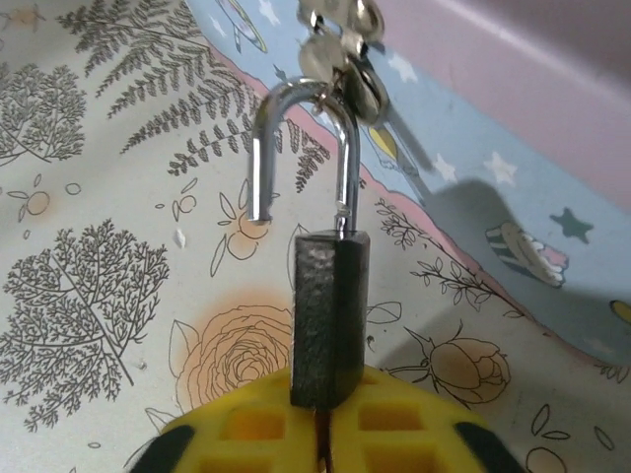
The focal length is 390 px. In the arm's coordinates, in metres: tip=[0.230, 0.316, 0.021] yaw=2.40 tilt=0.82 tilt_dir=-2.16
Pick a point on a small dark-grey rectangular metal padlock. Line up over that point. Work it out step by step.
Small dark-grey rectangular metal padlock: pixel (330, 315)
Spot straight below the gripper: (328, 382)
Gap right in the picture ≈ 0.006 m
Gap up in the picture ≈ 0.011 m
Picture right, in the arm's axes = (cos(yaw), sin(yaw)) = (cos(2.40), sin(2.40)) = (-0.737, 0.675)
Picture up, in the arm's axes = (-sin(yaw), cos(yaw)) = (-0.675, -0.737)
Move = gap right * picture right + gap up * picture up = 0.006 * (-0.737, 0.675) + 0.011 * (-0.675, -0.737) = (-0.012, -0.004) m
Goal = tip + move = (0.230, 0.316) + (-0.012, -0.004) = (0.218, 0.312) m
Distance to move = sqrt((-0.012)^2 + (-0.004)^2) = 0.013 m
Lined up to begin with (within 0.02 m)? 0.013 < 0.02, so yes
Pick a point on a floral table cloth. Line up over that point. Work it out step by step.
Floral table cloth: pixel (90, 297)
Spot straight below the gripper: (328, 382)
Gap right in the picture ≈ -0.075 m
Gap up in the picture ≈ 0.027 m
Picture right, in the arm's axes = (cos(yaw), sin(yaw)) = (cos(2.40), sin(2.40)) = (-0.737, 0.675)
Picture up, in the arm's axes = (-sin(yaw), cos(yaw)) = (-0.675, -0.737)
Move = gap right * picture right + gap up * picture up = -0.075 * (-0.737, 0.675) + 0.027 * (-0.675, -0.737) = (0.037, -0.071) m
Goal = tip + move = (0.230, 0.316) + (0.037, -0.071) = (0.267, 0.245) m
Distance to move = sqrt(0.037^2 + (-0.071)^2) = 0.080 m
Lined up to begin with (within 0.02 m)? 0.080 >= 0.02, so no
